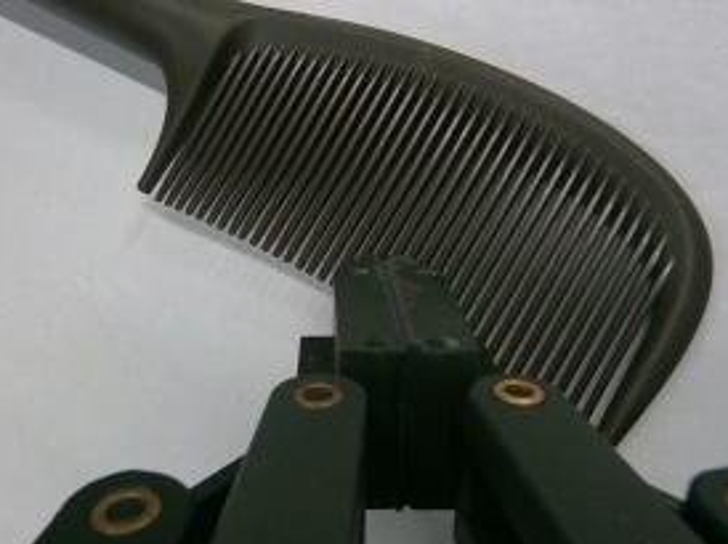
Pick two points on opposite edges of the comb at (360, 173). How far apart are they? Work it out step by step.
Actual size ≈ 5.1 cm
Endpoints: (309, 271), (428, 45)
Apparent size = √((428 - 309)² + (271 - 45)²) = 255 px
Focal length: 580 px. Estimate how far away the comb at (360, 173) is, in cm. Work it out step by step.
Distance = focal length · actual size / apparent size = 580 · 5.1 / 255 = 11.6 cm
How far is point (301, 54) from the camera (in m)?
0.119
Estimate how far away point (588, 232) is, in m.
0.104
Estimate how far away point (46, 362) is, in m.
0.124
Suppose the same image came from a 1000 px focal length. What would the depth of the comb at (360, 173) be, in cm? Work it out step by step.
Distance = focal length · actual size / apparent size = 1000 · 5.1 / 255 = 20.0 cm
